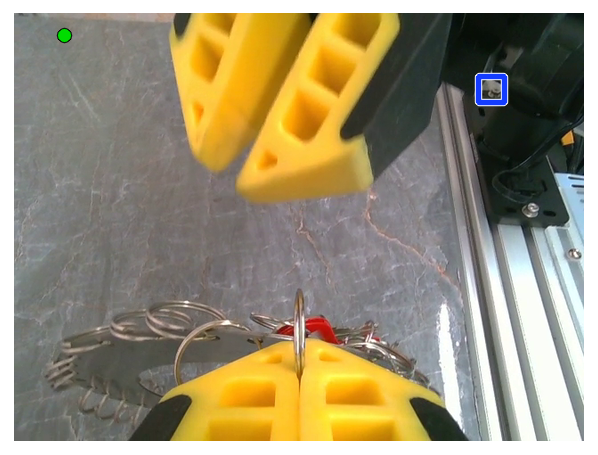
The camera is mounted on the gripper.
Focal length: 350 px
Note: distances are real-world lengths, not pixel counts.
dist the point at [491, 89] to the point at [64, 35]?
25.0 inches.
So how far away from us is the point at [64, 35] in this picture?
21.7 inches.
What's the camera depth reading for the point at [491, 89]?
16.6 inches.
